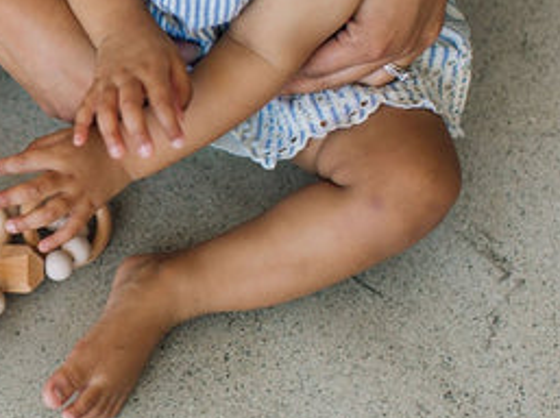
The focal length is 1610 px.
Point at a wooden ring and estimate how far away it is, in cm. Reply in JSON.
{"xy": [96, 240], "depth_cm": 103.9}
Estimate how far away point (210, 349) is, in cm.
101.3
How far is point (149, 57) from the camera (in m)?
0.887
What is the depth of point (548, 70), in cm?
108.2
